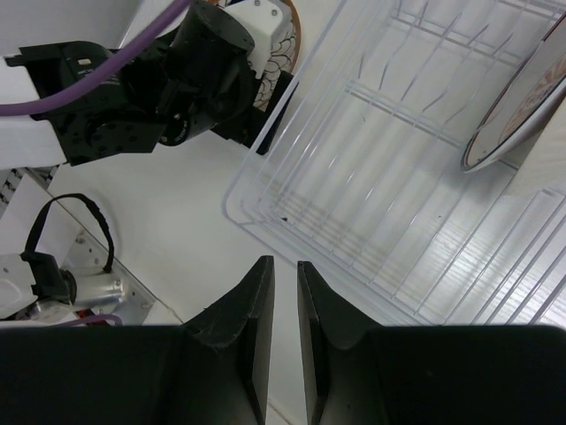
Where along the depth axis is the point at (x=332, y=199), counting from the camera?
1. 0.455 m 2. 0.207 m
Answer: 1. 0.455 m
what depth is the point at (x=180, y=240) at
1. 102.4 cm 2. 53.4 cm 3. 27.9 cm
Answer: 2. 53.4 cm
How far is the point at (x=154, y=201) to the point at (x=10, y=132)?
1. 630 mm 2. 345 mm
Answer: 2. 345 mm
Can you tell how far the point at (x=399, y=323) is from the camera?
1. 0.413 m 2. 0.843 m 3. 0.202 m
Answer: 1. 0.413 m
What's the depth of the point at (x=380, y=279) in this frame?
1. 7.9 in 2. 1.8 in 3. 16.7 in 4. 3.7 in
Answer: 3. 16.7 in
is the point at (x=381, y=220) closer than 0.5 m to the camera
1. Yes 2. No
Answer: 1. Yes
